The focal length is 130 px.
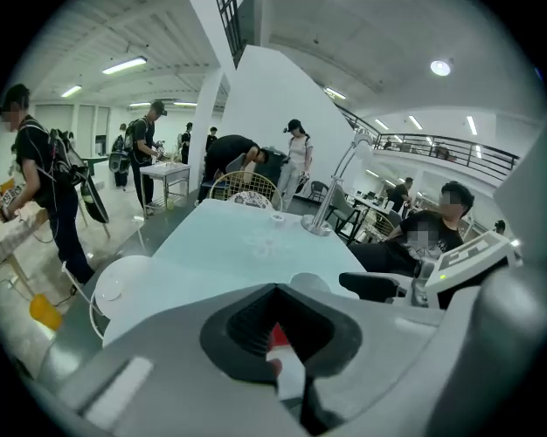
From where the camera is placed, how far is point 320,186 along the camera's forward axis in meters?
3.28

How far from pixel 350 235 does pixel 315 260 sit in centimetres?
175.3

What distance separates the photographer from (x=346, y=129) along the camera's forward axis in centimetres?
274.1

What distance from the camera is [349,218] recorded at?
64.72 inches

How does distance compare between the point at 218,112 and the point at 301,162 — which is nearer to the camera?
the point at 301,162

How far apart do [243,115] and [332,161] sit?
2403mm

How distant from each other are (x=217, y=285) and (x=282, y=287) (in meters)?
0.20

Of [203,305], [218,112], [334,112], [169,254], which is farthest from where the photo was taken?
[218,112]

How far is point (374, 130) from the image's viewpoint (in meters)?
3.72

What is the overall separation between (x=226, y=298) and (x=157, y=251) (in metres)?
0.30

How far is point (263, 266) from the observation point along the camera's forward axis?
316 mm

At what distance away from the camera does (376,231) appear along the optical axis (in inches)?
55.91

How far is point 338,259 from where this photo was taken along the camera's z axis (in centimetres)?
42.1

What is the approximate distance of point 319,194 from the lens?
337.6 centimetres

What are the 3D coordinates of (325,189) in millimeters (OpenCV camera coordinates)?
(1379, -768, 3327)

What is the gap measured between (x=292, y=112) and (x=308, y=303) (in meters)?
3.47

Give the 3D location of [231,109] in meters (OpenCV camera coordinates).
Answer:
(-0.935, -2.408, 2.345)

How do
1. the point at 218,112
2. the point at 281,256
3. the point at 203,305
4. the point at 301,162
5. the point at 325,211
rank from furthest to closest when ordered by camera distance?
1. the point at 218,112
2. the point at 301,162
3. the point at 325,211
4. the point at 281,256
5. the point at 203,305

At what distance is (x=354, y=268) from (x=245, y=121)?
3.23m

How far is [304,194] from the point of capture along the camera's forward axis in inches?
132.69

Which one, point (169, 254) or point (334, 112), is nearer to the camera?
point (169, 254)

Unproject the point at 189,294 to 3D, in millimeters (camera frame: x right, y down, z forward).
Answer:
(-153, 138, 197)
